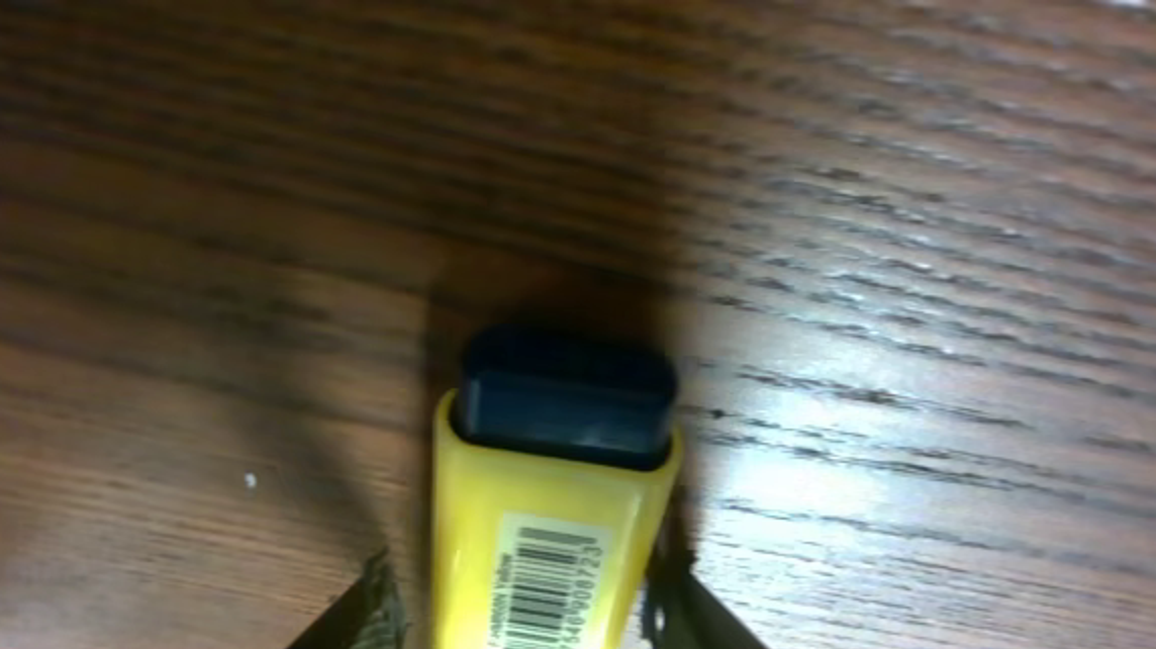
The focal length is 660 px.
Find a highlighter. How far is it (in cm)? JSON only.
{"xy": [556, 435], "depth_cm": 7.1}
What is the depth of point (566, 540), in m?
0.076
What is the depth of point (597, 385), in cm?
6.9
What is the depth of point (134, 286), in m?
0.075
